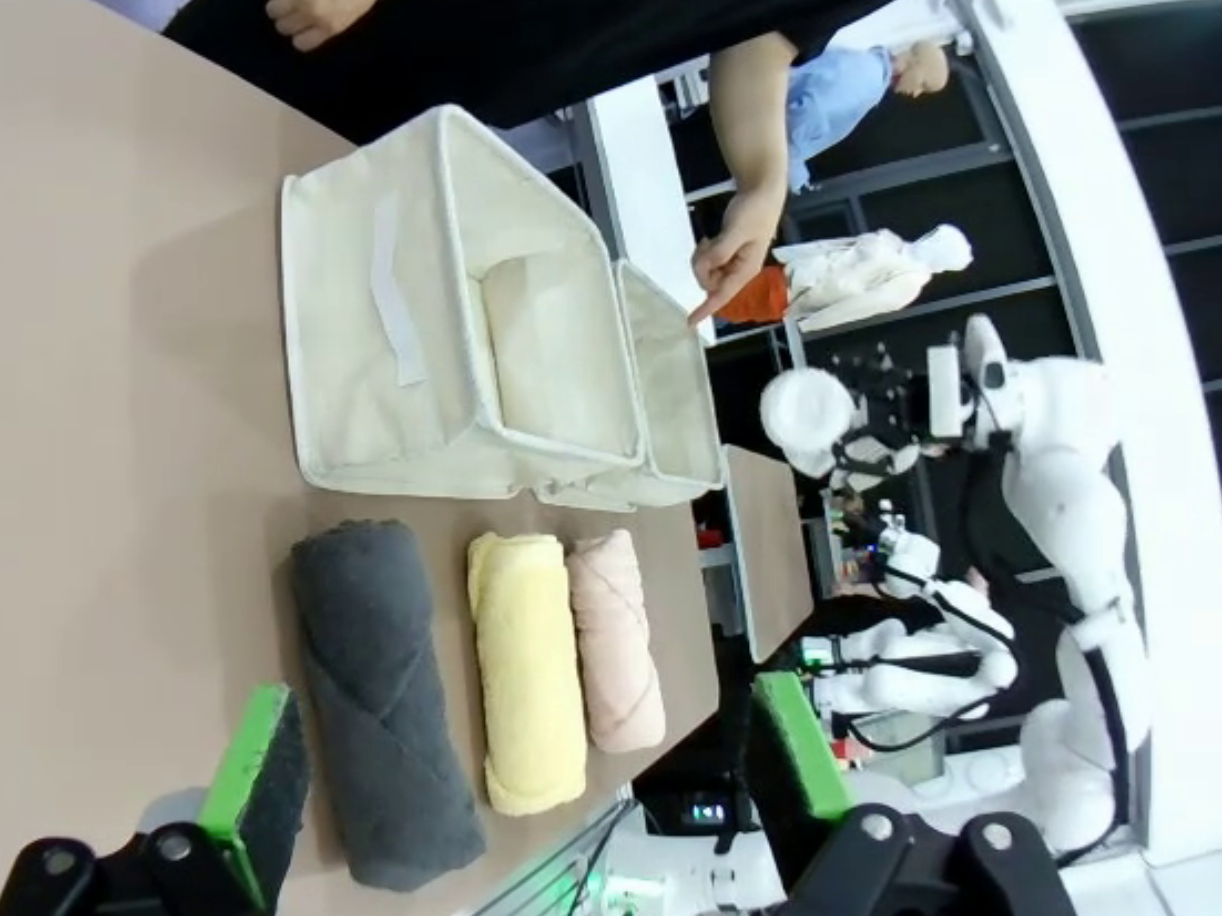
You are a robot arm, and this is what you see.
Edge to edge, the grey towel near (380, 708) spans 2.9 inches.
